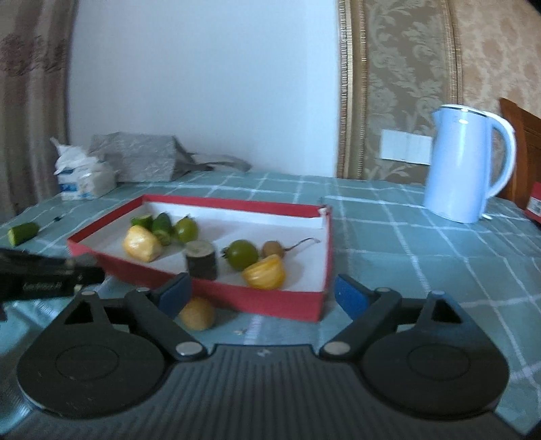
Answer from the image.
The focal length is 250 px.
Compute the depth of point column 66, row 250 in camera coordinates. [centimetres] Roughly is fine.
about 29 cm
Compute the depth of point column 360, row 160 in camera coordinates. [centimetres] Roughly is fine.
about 69 cm
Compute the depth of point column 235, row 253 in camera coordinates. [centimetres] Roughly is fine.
about 26 cm
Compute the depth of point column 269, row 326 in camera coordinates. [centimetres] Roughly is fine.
about 20 cm
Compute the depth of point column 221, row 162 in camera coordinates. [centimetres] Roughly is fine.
about 70 cm
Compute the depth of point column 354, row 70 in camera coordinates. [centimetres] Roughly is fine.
about 60 cm
